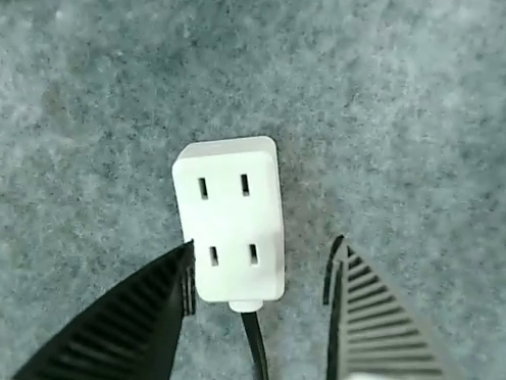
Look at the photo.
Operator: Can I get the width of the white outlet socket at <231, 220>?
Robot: 2.9 centimeters
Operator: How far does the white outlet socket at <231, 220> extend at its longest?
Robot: 5.4 centimeters
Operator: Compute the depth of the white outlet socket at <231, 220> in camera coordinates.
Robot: 13.1 centimeters
